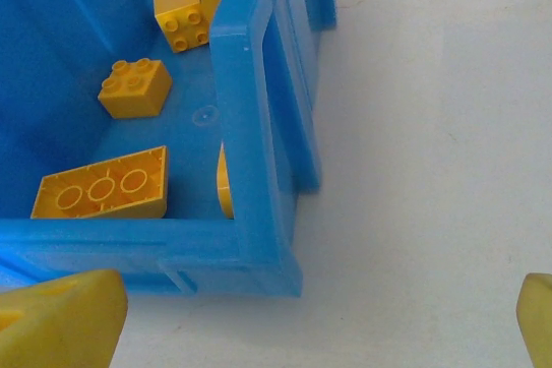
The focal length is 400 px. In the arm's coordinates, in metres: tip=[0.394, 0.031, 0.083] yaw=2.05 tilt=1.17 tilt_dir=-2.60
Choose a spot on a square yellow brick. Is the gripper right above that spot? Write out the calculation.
Square yellow brick: pixel (182, 21)
Going straight down, the gripper lands at: (350, 361)
Error right in the picture: about -0.102 m
Error up in the picture: about 0.205 m
Picture right, in the arm's axes = (cos(yaw), sin(yaw)) = (cos(2.05), sin(2.05)) = (-0.461, 0.887)
Picture up, in the arm's axes = (-sin(yaw), cos(yaw)) = (-0.887, -0.461)
Move = error right * picture right + error up * picture up = -0.102 * (-0.461, 0.887) + 0.205 * (-0.887, -0.461) = (-0.135, -0.185) m
New position = tip + move = (0.394, 0.031) + (-0.135, -0.185) = (0.259, -0.154) m
Distance to move = sqrt((-0.135)^2 + (-0.185)^2) = 0.229 m
Lined up (within 0.02 m)? 0.229 >= 0.02, so no
